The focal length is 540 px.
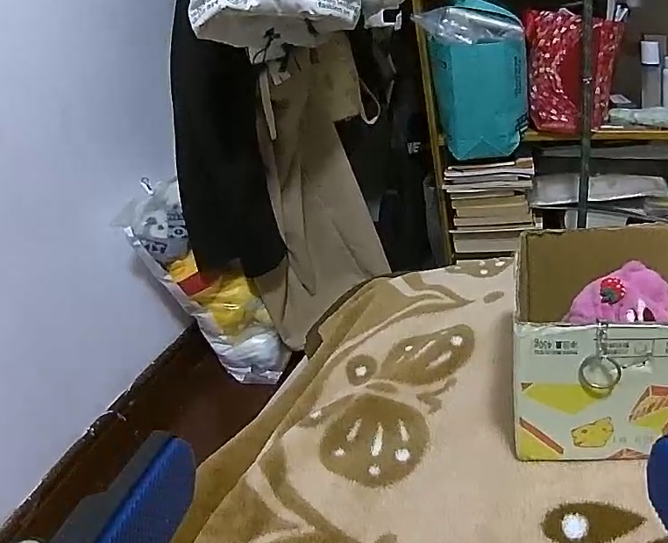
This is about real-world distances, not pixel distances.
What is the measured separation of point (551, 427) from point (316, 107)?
88.0cm

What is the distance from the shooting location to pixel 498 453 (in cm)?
35.3

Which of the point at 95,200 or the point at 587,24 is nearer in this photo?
the point at 587,24

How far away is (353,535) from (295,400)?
0.219 metres

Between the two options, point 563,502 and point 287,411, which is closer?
point 563,502

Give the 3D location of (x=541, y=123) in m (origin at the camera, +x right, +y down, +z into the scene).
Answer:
(0.413, -0.305, 1.013)

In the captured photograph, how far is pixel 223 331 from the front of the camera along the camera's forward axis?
3.867ft

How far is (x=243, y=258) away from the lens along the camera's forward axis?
1078 millimetres

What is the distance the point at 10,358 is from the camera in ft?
2.912

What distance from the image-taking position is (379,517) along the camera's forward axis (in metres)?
0.339

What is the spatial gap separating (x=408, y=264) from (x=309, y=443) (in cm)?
89.5

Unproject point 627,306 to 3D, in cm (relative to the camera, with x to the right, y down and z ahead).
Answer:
(16.6, 2.0, 27.6)

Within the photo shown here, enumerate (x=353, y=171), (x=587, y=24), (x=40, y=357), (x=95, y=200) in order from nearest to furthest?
(x=587, y=24) < (x=40, y=357) < (x=95, y=200) < (x=353, y=171)

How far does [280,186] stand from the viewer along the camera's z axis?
3.586 feet

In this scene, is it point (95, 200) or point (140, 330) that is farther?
point (140, 330)

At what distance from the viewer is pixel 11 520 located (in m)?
0.837

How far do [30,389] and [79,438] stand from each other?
0.167 metres

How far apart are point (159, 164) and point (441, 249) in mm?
676

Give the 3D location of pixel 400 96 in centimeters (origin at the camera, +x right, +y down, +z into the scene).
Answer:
(14.3, -40.0, 118.9)

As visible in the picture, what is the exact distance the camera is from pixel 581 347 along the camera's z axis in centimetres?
27.6

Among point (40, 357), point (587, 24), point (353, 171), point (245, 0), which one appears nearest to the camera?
point (245, 0)

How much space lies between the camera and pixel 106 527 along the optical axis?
0.075m

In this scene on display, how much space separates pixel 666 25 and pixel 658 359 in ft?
3.813
